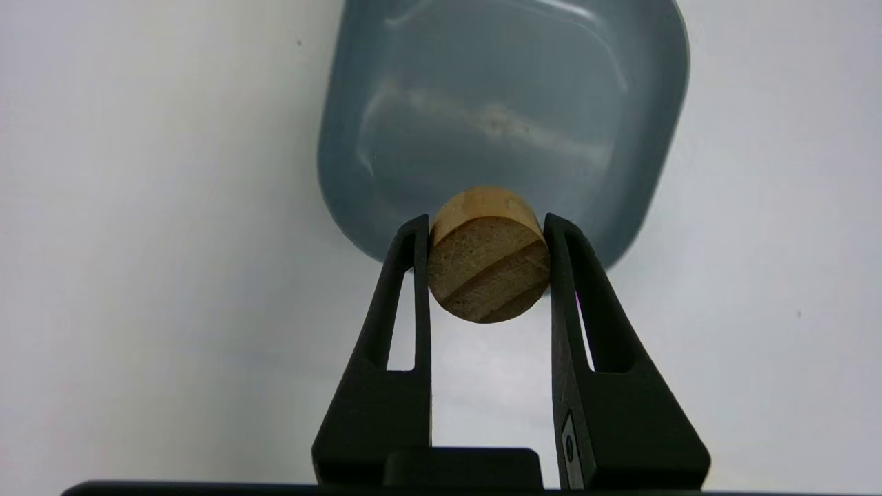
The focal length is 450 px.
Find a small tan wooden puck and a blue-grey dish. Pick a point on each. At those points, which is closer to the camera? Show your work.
Small tan wooden puck: at (488, 249), depth ≈ 11.1 cm
Blue-grey dish: at (513, 94), depth ≈ 19.3 cm
Comparison: 11.1 < 19.3
Closer to the camera: small tan wooden puck
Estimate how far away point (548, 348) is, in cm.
21.9
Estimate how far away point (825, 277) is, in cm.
21.8
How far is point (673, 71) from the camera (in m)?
0.180
